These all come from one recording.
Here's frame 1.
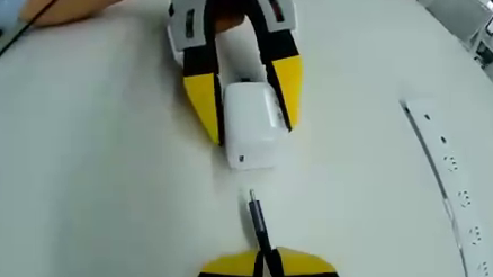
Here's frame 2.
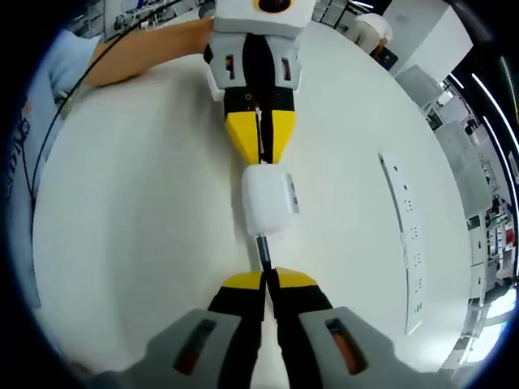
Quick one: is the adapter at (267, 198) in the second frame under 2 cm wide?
No.
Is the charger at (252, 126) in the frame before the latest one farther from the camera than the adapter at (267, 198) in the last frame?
Yes.
